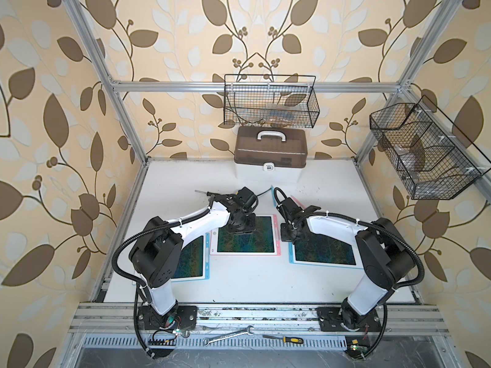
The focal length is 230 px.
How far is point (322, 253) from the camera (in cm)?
90.1
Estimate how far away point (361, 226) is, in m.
0.52
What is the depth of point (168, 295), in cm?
60.8
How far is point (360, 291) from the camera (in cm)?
59.4
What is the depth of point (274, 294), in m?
0.81
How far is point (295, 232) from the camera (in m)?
0.77
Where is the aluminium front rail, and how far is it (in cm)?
(398, 318), 77.4 cm
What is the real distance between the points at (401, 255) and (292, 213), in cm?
32.2
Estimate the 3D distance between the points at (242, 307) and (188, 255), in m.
0.28
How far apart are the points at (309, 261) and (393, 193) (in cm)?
51.1
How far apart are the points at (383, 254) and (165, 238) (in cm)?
47.3
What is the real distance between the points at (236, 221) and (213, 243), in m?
0.31
